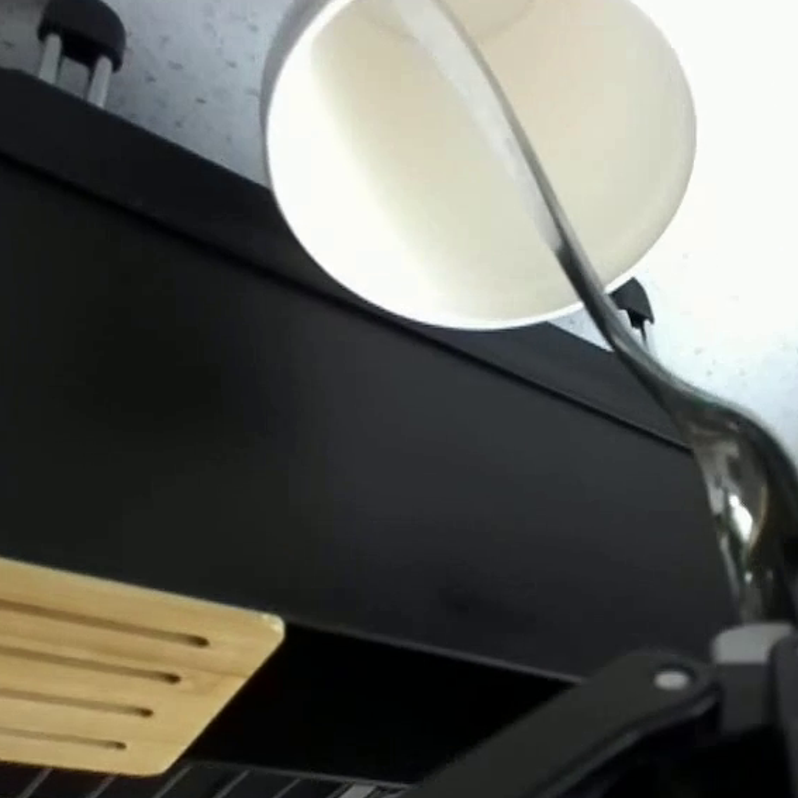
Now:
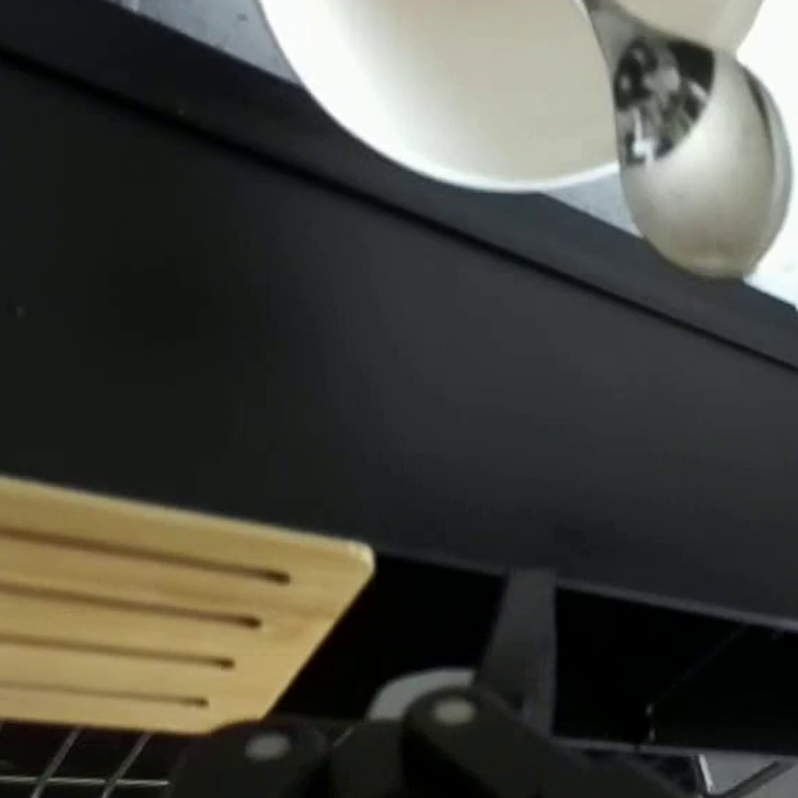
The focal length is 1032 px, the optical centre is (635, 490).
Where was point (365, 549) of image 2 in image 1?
[276, 620]
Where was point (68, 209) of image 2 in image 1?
[32, 301]
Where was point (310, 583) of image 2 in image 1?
[226, 648]
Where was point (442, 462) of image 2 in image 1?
[354, 539]
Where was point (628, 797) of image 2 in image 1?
on the gripper
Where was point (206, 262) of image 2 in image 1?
[153, 351]
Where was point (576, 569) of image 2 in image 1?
[467, 639]
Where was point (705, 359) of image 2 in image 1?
[608, 443]
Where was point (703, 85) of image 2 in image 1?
moved
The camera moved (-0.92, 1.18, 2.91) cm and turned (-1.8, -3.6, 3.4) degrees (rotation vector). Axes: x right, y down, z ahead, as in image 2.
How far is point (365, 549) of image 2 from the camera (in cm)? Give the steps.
Match in image 1: (276, 620)
Lens distortion: small
With the camera's turn undone = (276, 620) rotated by (1.8, 3.6, -3.4) degrees = (356, 604)
Parallax in y = 604 - 549 = 55 px
Pixels from centre = 604 - 490 = 114 px
Depth = (focal length · move down - pixels from centre · move ahead) / parallax = (1032 · 1.18 - 114 · 2.91) / 55 = (1217.76 - 331.74) / 55 = 886.02 / 55 = 16.1 cm
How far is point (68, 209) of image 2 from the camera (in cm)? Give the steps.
Match in image 1: (32, 301)
Lens distortion: small
With the camera's turn undone = (32, 301) rotated by (1.8, 3.6, -3.4) degrees = (102, 308)
Parallax in y = 308 - 209 = 99 px
Pixels from centre = 308 - 490 = -182 px
Depth = (focal length · move down - pixels from centre · move ahead) / parallax = (1032 · 1.18 - (-182) · 2.91) / 99 = (1217.76 - (-529.62)) / 99 = 1747.38 / 99 = 17.7 cm
